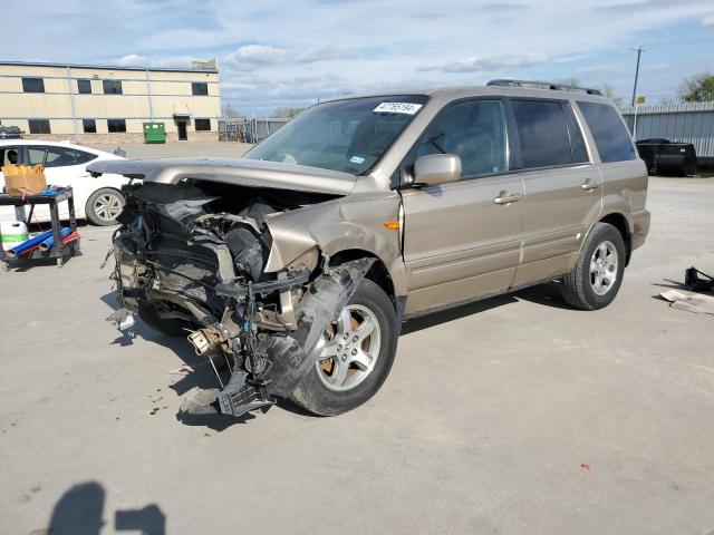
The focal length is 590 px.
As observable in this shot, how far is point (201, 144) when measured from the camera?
174 ft

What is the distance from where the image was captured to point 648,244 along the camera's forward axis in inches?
350

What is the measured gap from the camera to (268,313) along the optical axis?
320 cm

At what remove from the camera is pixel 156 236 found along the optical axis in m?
4.02

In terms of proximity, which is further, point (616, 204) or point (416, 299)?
point (616, 204)

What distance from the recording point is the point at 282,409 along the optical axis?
3.77 metres

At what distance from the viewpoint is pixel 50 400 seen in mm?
3953

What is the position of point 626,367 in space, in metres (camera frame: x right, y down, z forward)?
(1.99, 0.74, 4.39)

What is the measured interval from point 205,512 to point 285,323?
98cm

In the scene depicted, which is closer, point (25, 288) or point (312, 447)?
point (312, 447)

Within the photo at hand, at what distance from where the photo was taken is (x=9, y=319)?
5.66 meters

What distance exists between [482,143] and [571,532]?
2.84 m

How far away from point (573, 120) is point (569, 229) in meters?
1.00

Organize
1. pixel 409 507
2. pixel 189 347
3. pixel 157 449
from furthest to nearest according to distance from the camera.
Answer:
pixel 189 347 > pixel 157 449 > pixel 409 507

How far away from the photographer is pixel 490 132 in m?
4.59

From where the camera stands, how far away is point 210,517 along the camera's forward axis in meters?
2.74

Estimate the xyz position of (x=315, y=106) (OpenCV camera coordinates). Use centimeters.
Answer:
(-37, -142, 524)

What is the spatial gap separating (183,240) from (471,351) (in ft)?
7.75

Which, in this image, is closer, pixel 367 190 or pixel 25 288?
pixel 367 190

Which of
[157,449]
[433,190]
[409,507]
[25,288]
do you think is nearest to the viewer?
[409,507]

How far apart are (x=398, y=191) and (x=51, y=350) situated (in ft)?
10.3

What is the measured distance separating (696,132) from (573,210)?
22627mm

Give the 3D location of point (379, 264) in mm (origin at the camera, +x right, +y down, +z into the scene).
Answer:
(148, -18, 3855)
